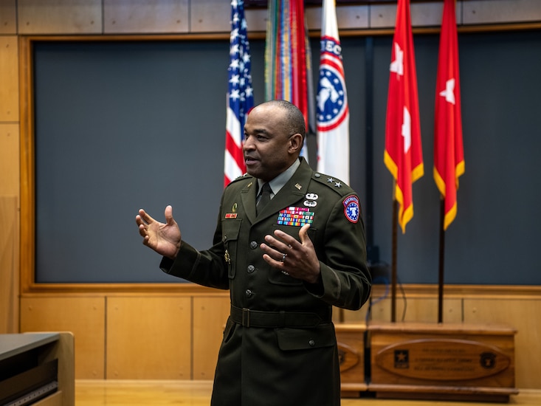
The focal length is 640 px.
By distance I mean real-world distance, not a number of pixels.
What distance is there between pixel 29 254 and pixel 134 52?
66.5 inches

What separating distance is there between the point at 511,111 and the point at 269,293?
327 cm

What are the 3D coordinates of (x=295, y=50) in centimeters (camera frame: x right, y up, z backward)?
(17, 101, -426)

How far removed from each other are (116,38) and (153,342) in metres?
2.25

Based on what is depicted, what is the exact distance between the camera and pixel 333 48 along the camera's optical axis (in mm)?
4251

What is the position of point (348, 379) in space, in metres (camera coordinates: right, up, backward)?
(0.51, -1.14, -4.14)

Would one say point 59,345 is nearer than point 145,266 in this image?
Yes

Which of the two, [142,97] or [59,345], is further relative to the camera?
[142,97]

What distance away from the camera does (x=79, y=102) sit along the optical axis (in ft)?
15.9

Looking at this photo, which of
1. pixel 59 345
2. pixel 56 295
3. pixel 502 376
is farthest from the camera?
pixel 56 295

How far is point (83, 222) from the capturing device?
4813 mm

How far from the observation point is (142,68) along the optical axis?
480 centimetres

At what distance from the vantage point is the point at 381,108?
4674 mm

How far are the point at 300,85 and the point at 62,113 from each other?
1855 millimetres

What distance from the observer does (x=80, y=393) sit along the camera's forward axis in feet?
14.3

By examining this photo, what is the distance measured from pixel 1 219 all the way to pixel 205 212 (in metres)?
1.42

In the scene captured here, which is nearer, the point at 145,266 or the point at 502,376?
the point at 502,376

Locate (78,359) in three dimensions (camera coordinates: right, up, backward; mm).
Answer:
(-1408, -1151, -4696)

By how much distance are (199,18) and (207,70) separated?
37 centimetres

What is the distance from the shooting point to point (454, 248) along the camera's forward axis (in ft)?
15.0

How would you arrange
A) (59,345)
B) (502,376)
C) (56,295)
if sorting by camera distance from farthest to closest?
(56,295) > (502,376) > (59,345)

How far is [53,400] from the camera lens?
2.99 meters

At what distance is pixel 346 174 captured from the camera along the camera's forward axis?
165 inches
